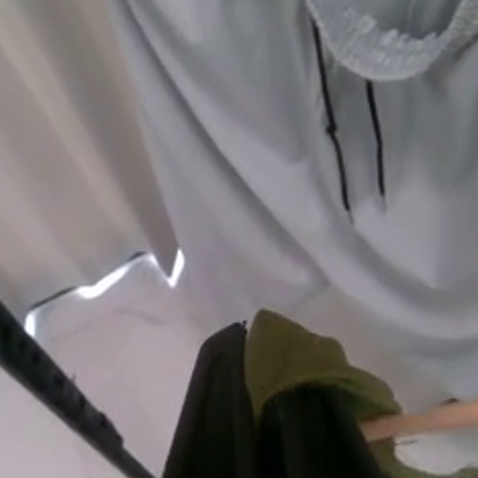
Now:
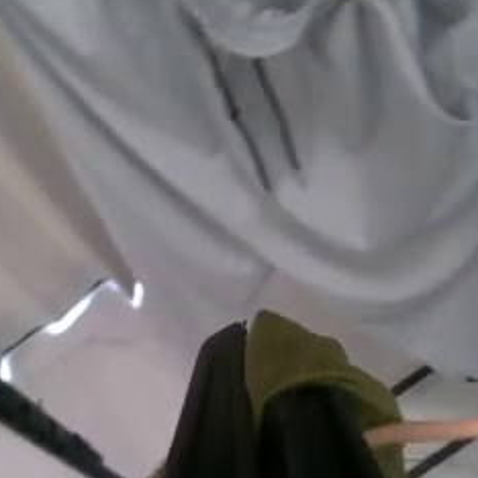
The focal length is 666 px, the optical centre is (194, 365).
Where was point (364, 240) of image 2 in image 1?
[433, 276]
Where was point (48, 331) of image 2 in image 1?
[79, 294]
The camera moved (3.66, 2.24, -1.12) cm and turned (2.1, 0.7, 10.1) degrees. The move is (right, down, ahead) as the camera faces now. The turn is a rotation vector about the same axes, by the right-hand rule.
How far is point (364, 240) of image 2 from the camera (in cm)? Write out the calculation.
In image 1: (433, 276)
Lens distortion: small
Corrected for the turn = (433, 276) rotated by (-2.1, -0.7, -10.1) degrees = (406, 262)
Parallax in x = 406 − 364 = 42 px
Pixels from centre = 406 − 194 = 212 px
Depth = (focal length × move right − pixels from centre × move ahead) ÷ parallax = (666 × 3.66 − 212 × (-1.12)) ÷ 42 = (2437.56 − (-237.44)) ÷ 42 = 2675 ÷ 42 = 63.7 cm
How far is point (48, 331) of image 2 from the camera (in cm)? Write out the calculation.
In image 1: (79, 294)
Lens distortion: small
Corrected for the turn = (79, 294) rotated by (-2.1, -0.7, -10.1) degrees = (62, 340)
Parallax in x = 62 − 48 = 14 px
Pixels from centre = 62 − 194 = -132 px
Depth = (focal length × move right − pixels from centre × move ahead) ÷ parallax = (666 × 3.66 − (-132) × (-1.12)) ÷ 14 = (2437.56 − 147.84) ÷ 14 = 2289.72 ÷ 14 = 163.6 cm
